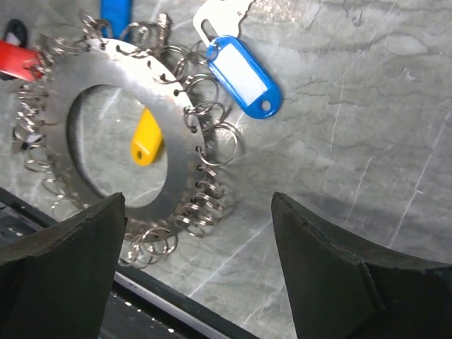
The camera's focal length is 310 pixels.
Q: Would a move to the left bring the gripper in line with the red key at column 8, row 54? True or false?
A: true
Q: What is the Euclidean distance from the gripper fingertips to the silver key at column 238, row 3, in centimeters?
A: approx 10.0 centimeters
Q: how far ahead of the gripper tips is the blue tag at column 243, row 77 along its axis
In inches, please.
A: 2.1 inches along the approach axis.
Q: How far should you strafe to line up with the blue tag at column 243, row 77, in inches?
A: Close to 0.9 inches right.
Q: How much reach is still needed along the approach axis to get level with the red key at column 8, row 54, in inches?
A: Approx. 4.6 inches.
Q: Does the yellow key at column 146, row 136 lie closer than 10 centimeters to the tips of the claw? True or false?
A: true
